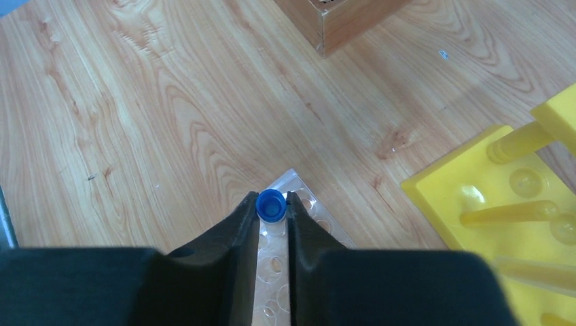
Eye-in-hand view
Query: Where does the yellow stand seen at (490, 196) sit, left or right, with respect to the gripper?
Result: Going by the photo, right.
Query: Is the fingertip distance to the blue cap seen at (270, 202) shorter than 2 inches? (Y/N)
Result: Y
Query: Range to the yellow stand seen at (490, 196) (inches)?
Result: I'd say 6.9 inches.
